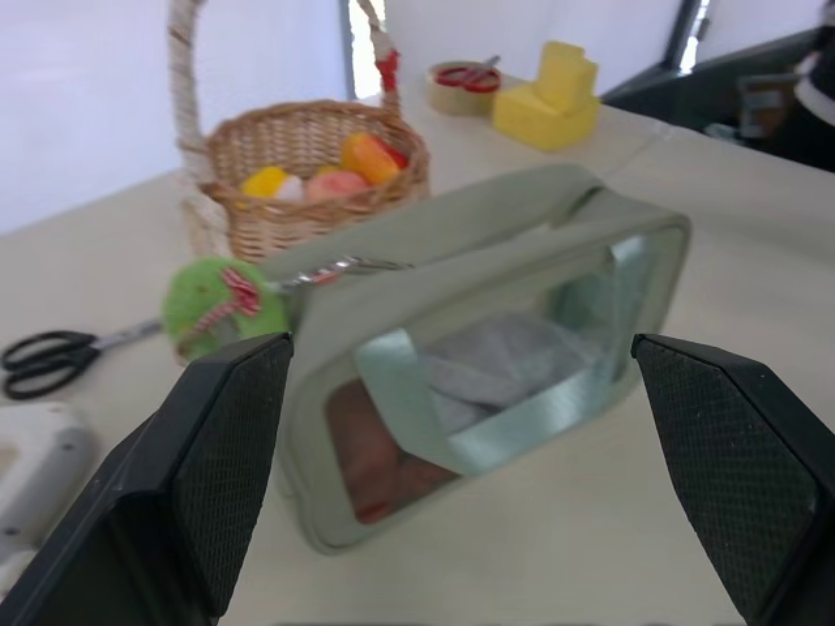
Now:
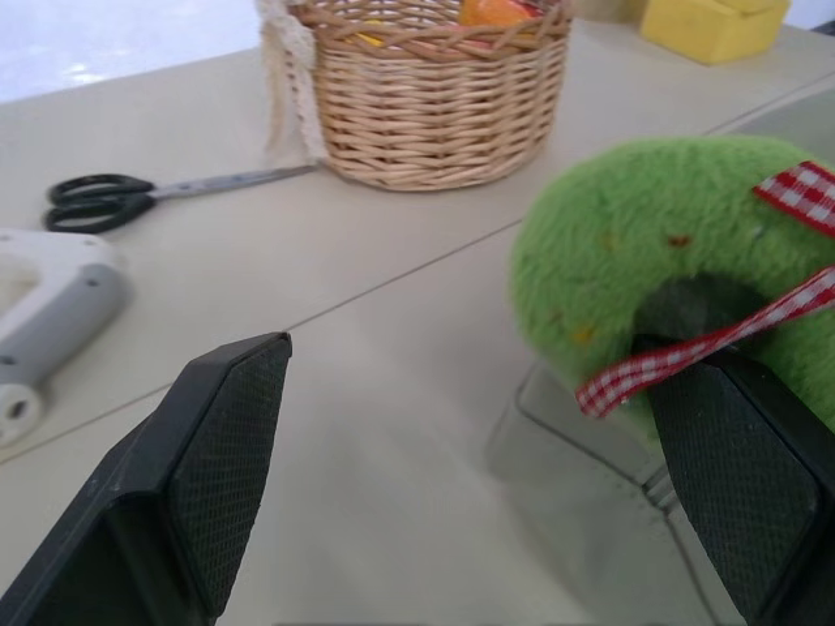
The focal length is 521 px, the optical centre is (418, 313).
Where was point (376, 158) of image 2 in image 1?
hidden
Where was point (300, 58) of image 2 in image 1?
[215, 225]
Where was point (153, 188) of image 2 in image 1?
[95, 339]
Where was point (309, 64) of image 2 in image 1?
[224, 229]
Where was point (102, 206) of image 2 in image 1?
[53, 365]
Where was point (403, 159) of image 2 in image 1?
hidden
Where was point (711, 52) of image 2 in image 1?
[548, 143]
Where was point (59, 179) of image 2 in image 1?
[3, 344]
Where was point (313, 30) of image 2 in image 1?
[224, 205]
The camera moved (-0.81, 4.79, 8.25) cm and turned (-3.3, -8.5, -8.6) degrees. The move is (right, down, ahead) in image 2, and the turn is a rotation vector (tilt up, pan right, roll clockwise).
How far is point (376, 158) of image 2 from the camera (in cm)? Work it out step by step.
Match in image 1: hidden, so can't triangulate
Depth: about 33.7 cm
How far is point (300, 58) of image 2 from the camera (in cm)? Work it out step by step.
Match in image 1: (215, 225)
Lens distortion: small
With the camera's turn undone = (215, 225) rotated by (3.3, 8.5, 8.6) degrees = (314, 175)
Disparity in y = 175 - 58 = 117 px
Pixels from centre = 175 - 313 = -138 px
Depth = (focal length * move down - pixels from centre * move ahead) / disparity = (521 * 4.79 - (-138) * 8.25) / 117 = (2495.59 - (-1138.5)) / 117 = 3634.09 / 117 = 31.1 cm
